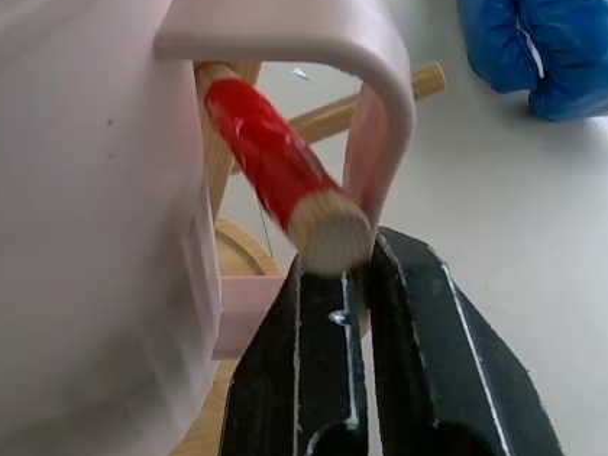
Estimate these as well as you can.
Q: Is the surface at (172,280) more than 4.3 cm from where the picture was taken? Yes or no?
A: Yes
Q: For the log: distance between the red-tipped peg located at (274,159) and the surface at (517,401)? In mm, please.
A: Straight line: 40 mm.
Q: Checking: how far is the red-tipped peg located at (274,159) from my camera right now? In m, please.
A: That's 0.074 m.
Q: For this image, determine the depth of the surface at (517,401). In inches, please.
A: It's about 2.5 in away.
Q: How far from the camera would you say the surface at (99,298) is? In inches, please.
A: It's roughly 3.0 in from the lens.
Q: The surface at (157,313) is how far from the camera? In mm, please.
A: 88 mm, roughly.
